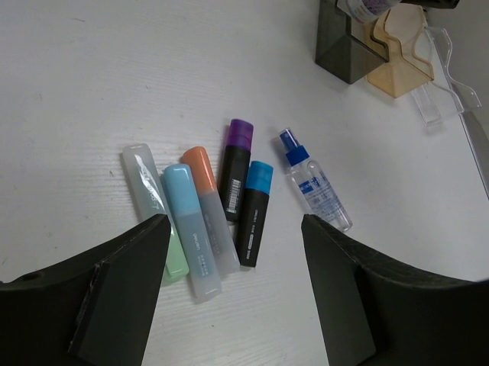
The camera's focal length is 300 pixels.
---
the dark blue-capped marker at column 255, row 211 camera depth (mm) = 291
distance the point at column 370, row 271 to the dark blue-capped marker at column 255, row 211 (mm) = 216
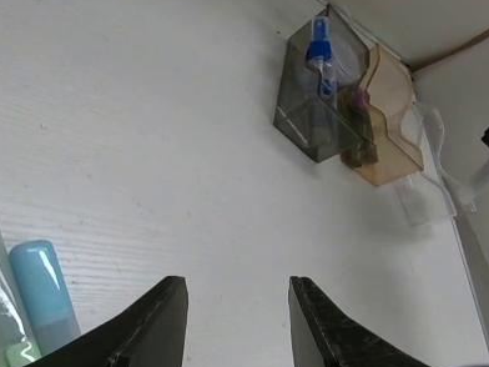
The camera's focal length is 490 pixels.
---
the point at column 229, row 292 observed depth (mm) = 371
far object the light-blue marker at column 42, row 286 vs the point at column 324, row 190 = point at column 324, row 190
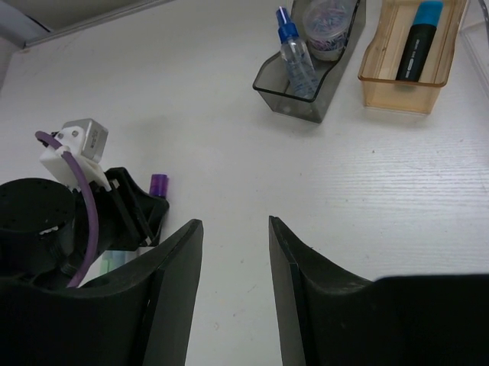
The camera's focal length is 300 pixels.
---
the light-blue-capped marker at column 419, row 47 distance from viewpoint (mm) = 336
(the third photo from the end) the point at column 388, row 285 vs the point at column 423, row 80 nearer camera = point at column 388, row 285
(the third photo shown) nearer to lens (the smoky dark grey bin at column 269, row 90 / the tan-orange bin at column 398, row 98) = tan-orange bin
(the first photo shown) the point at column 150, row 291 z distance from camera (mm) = 118
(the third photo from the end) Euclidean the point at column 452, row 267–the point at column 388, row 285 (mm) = 504
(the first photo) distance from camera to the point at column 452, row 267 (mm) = 459
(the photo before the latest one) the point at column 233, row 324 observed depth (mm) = 361
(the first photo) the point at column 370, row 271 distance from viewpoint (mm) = 76
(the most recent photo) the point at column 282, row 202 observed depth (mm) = 371
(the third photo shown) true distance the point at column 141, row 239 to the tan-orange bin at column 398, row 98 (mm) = 326
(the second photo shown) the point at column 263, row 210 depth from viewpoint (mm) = 439
